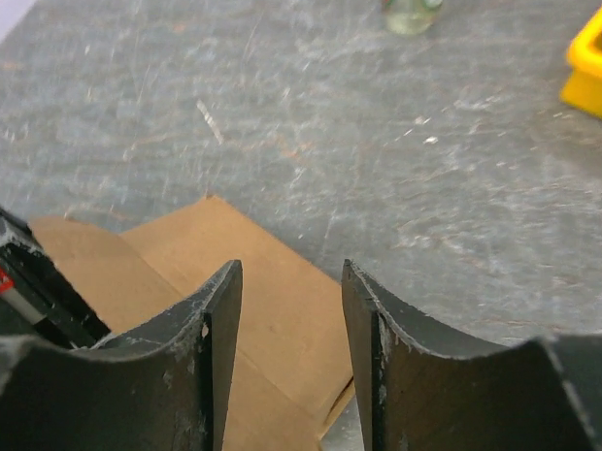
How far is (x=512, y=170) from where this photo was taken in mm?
339

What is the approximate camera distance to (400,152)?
362 mm

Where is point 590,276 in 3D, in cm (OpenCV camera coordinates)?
(22.5, 4.0, 29.4)

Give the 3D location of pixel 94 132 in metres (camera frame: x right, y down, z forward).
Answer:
(-0.238, -0.107, 0.431)

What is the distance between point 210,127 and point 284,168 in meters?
0.101

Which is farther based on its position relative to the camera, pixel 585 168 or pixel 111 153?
pixel 111 153

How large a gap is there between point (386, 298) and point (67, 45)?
0.587 metres

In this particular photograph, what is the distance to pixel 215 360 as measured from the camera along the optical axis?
0.319 ft

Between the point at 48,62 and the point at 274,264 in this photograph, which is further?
the point at 48,62

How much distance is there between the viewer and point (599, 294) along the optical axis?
288 millimetres

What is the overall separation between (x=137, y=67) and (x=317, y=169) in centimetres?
27.7

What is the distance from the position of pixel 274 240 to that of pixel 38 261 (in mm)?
149

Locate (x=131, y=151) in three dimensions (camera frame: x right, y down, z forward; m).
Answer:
(-0.185, -0.081, 0.411)

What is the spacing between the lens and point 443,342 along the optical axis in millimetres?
73

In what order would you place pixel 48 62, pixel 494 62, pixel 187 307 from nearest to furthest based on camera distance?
1. pixel 187 307
2. pixel 494 62
3. pixel 48 62

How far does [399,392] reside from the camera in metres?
0.069

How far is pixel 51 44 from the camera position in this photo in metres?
0.509

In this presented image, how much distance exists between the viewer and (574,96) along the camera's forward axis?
34.4cm

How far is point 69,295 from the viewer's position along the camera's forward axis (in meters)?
0.221

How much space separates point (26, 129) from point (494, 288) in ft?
1.753

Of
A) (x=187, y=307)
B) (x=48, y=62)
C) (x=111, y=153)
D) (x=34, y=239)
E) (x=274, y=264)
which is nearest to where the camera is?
(x=187, y=307)

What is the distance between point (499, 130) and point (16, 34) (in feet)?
2.108

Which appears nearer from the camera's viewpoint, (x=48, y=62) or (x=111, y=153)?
(x=111, y=153)
